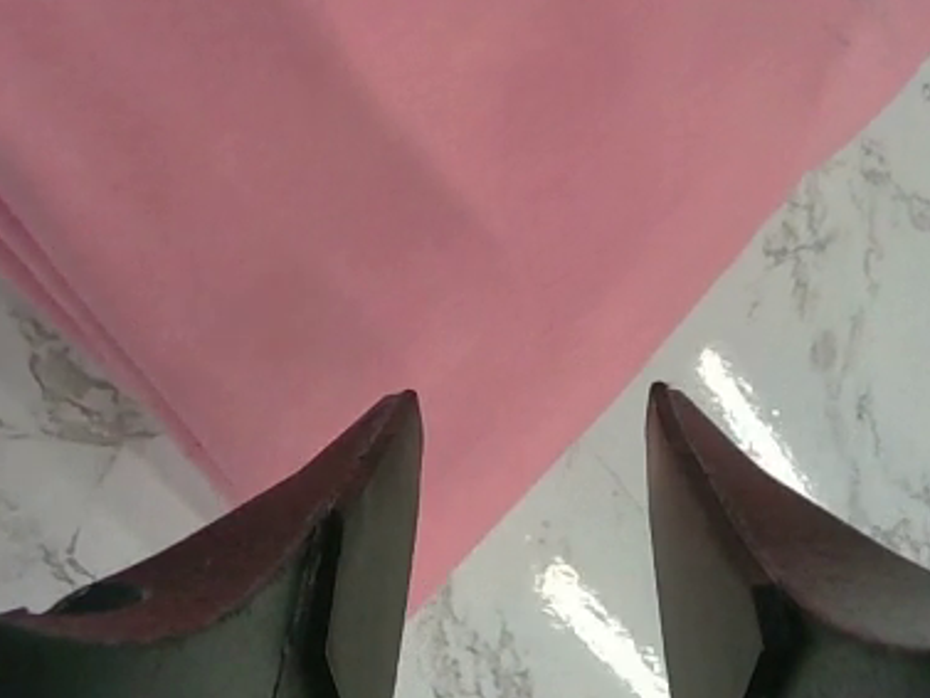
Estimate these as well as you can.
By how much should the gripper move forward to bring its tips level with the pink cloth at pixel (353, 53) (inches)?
2.5 in.
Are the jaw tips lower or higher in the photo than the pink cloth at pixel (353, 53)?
Lower.
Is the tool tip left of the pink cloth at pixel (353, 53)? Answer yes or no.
No.
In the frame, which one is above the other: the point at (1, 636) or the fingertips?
The fingertips.
